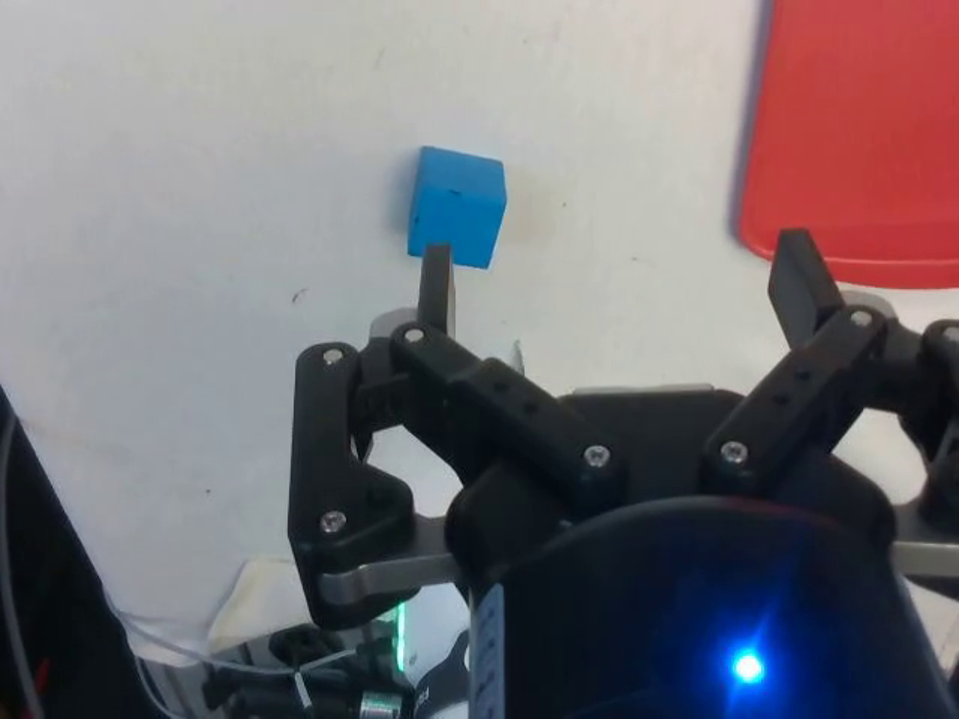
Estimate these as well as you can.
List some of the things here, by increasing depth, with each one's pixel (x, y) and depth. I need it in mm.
- blue cube: [459, 201]; 514 mm
- red plastic tray: [854, 144]; 546 mm

